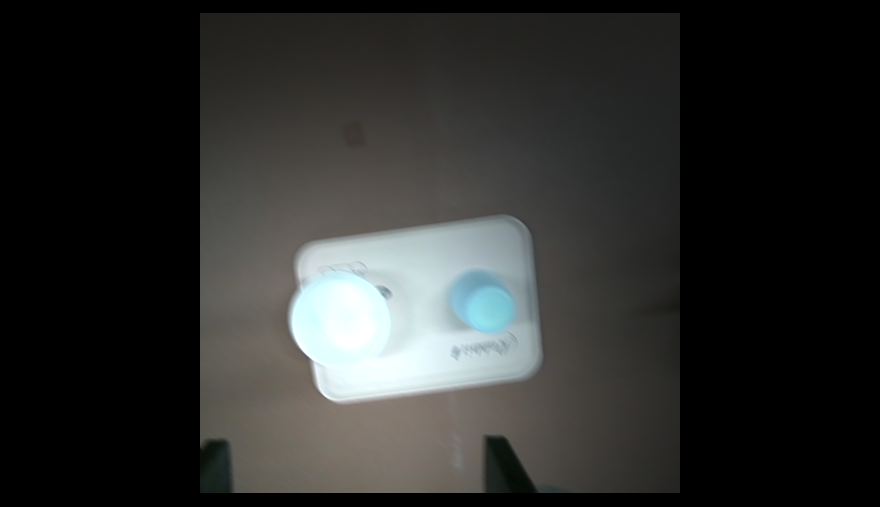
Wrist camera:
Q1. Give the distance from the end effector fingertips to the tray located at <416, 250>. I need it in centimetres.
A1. 41.6cm

